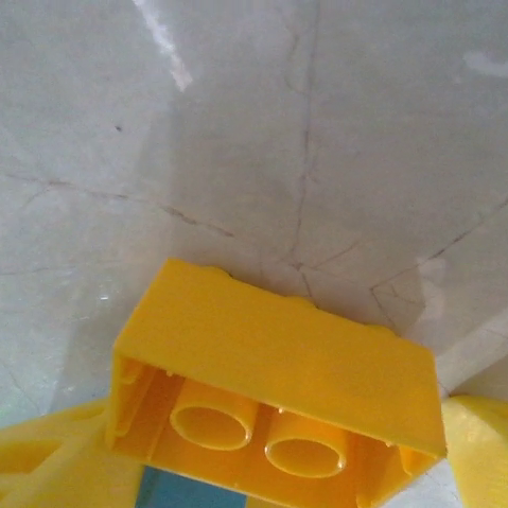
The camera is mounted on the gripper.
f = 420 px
To aim directly at the yellow lego at (x=255, y=392), the end effector must shift, in its own camera frame, up.
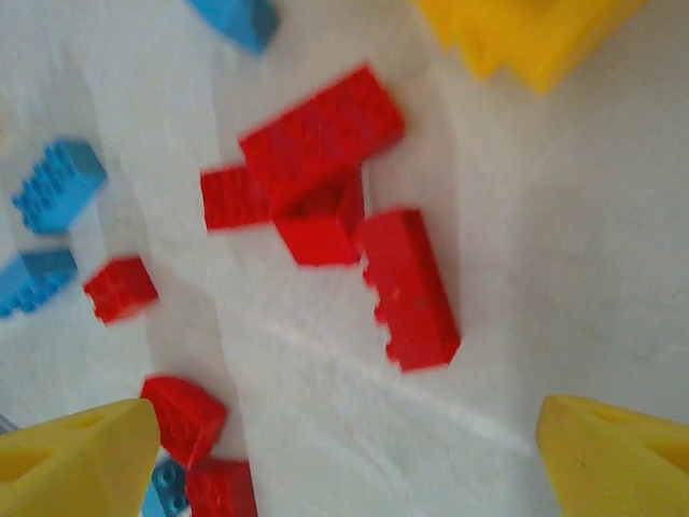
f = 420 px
To aim directly at the blue brick at (x=166, y=500), the end effector must shift, in its own camera frame, down.
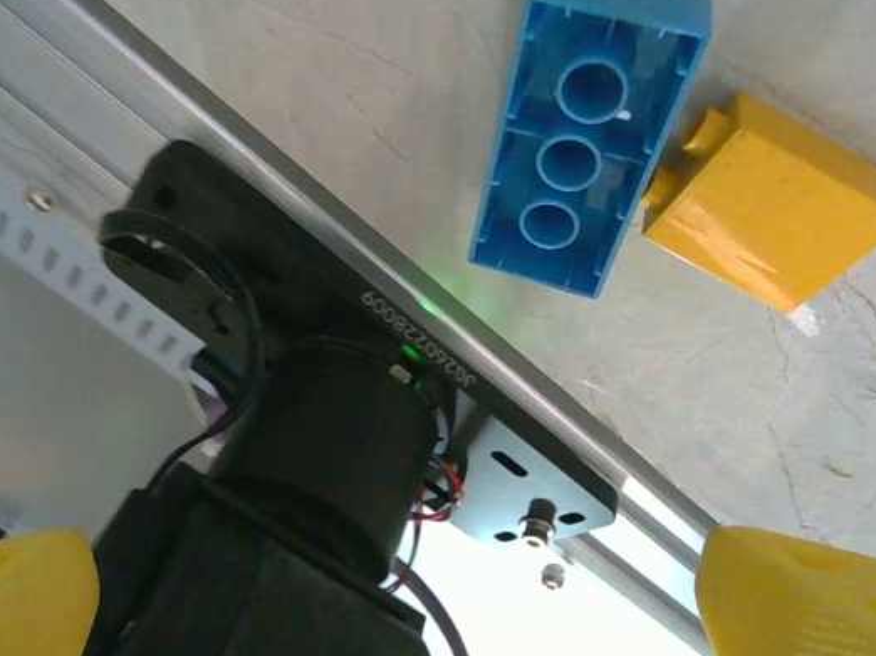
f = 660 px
To aim directly at the yellow lego at (x=766, y=205), the end effector must shift, in its own camera frame, up.
